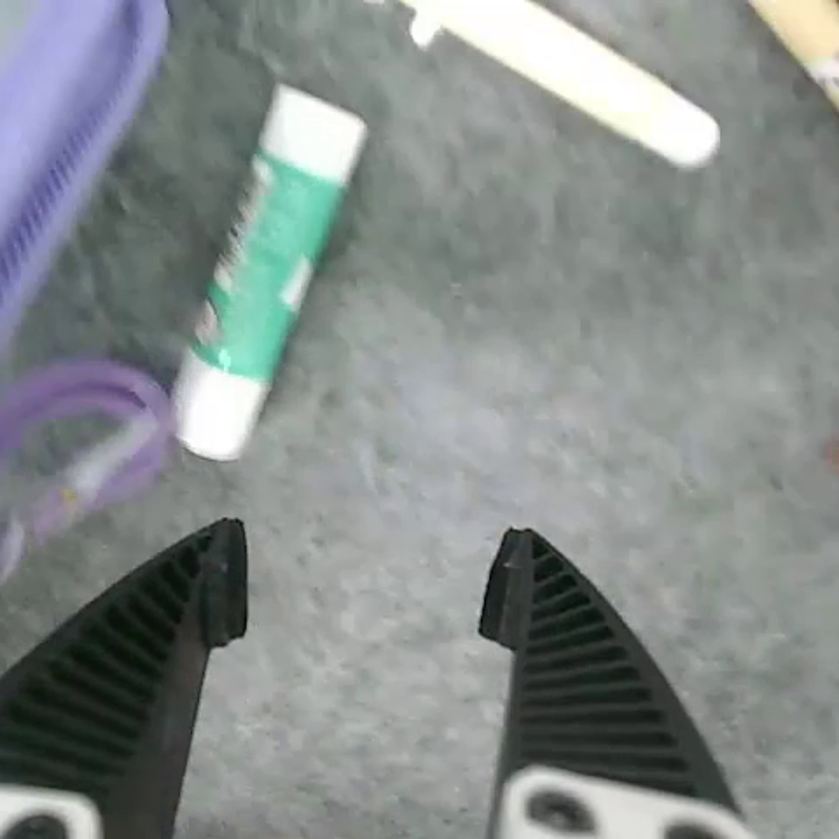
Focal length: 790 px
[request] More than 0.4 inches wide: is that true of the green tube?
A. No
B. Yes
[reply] B
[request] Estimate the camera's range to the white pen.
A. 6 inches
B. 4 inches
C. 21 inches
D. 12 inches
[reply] A
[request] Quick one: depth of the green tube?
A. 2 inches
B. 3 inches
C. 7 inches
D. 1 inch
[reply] C
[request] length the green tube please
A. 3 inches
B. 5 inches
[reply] A
